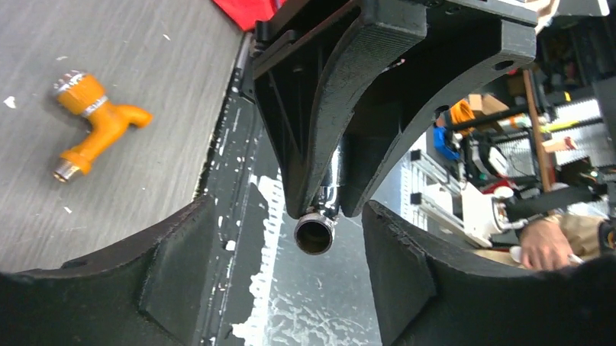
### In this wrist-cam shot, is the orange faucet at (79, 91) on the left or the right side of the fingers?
For the orange faucet at (79, 91), it's left.

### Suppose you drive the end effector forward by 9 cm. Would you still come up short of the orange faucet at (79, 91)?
yes

